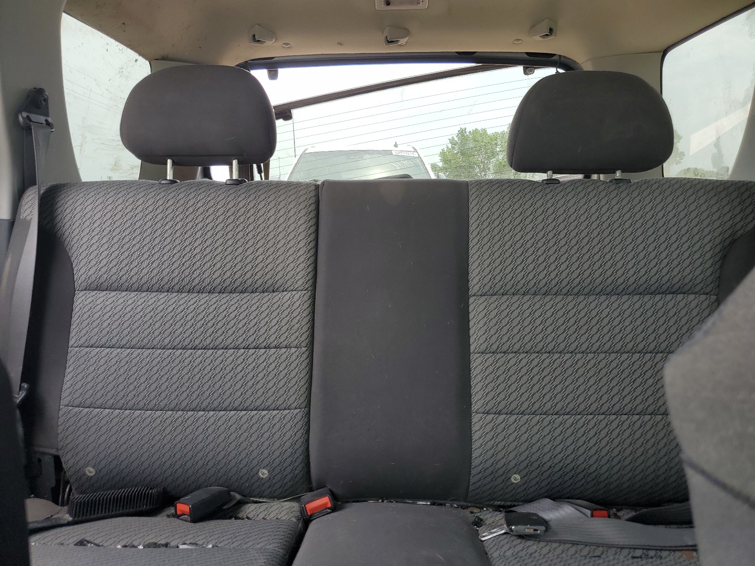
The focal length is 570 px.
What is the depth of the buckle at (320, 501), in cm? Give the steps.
Endpoints: (302, 513), (335, 501)
Physical span: about 5.5 cm
Span in the image = sqrt((335 - 302)^2 + (513 - 501)^2) = 35 px
Distance = focal length * physical span / span in the image = 570 * 5.5 / 35 = 89.6 cm
